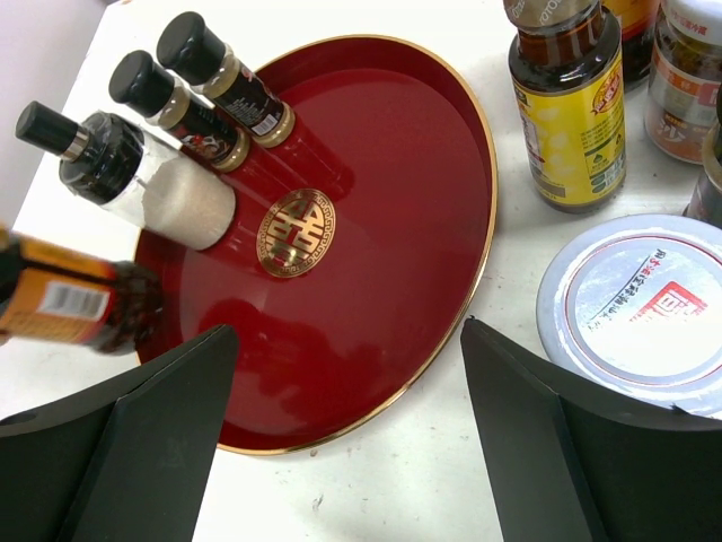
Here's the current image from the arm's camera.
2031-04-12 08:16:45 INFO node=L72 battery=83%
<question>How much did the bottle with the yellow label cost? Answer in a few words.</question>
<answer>Can't tell from the photo.</answer>
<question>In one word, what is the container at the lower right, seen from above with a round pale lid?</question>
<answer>Jar</answer>
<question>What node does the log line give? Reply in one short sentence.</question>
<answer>The node is L72.</answer>
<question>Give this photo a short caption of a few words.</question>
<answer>Seasonings on and around a red tray</answer>
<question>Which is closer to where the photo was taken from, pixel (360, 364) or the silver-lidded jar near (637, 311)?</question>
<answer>The silver-lidded jar near (637, 311).</answer>
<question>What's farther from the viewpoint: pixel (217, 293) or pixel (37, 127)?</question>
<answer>Pixel (217, 293).</answer>
